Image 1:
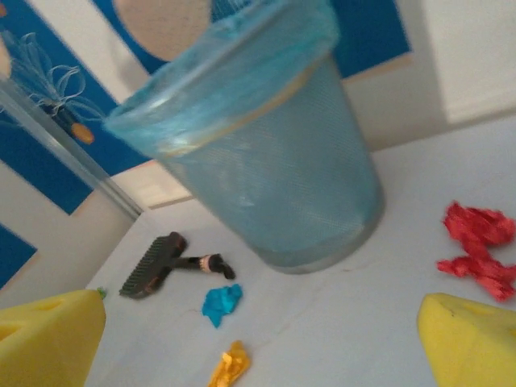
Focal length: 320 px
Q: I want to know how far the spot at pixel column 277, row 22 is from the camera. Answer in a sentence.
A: The distance from the camera to the spot at pixel column 277, row 22 is 247 millimeters.
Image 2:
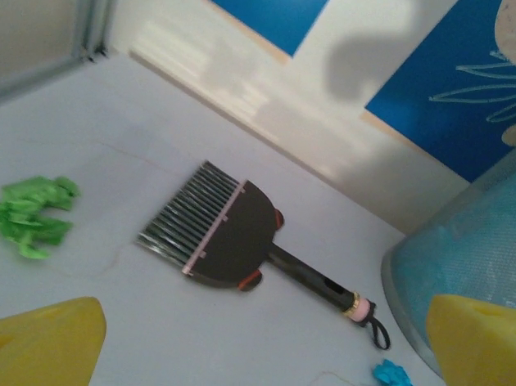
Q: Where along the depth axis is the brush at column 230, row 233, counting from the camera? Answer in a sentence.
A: The range from the camera to the brush at column 230, row 233 is 334 millimeters.
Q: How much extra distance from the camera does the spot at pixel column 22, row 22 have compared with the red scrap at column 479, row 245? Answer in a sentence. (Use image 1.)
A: Along the optical axis, the spot at pixel column 22, row 22 is offset behind the red scrap at column 479, row 245 by 312 millimeters.
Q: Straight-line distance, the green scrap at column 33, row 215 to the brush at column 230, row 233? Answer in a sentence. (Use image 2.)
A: A string stretched from the green scrap at column 33, row 215 to the brush at column 230, row 233 would measure 171 millimeters.
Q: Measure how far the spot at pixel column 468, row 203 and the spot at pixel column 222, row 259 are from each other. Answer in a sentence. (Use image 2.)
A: The 3D distance between the spot at pixel column 468, row 203 and the spot at pixel column 222, row 259 comes to 288 millimeters.
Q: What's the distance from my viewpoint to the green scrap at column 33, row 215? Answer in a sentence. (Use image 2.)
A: The estimated depth of the green scrap at column 33, row 215 from the camera is 249 millimeters.
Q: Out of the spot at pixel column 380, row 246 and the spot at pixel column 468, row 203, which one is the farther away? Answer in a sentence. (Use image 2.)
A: Of the spot at pixel column 380, row 246 and the spot at pixel column 468, row 203, the one sitting further away is the spot at pixel column 380, row 246.
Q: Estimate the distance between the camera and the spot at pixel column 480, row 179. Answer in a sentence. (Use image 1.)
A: The distance between the lens and the spot at pixel column 480, row 179 is 369 millimeters.
